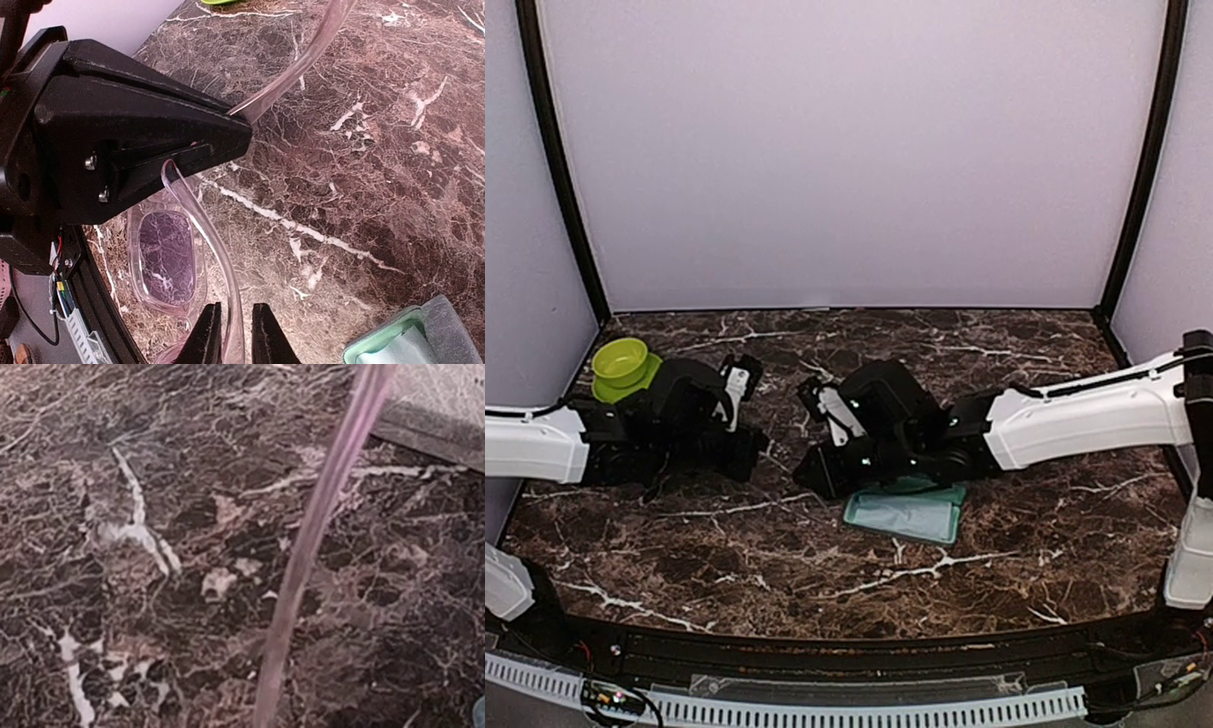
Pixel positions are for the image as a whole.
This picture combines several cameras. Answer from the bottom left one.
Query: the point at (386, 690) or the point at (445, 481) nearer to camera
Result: The point at (386, 690)
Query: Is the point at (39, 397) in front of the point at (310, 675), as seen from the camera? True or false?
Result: False
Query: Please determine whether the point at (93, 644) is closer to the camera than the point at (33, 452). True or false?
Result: True
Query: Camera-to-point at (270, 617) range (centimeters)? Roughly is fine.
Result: About 24 cm
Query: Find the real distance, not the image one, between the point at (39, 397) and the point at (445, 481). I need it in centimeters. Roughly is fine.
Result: About 21 cm
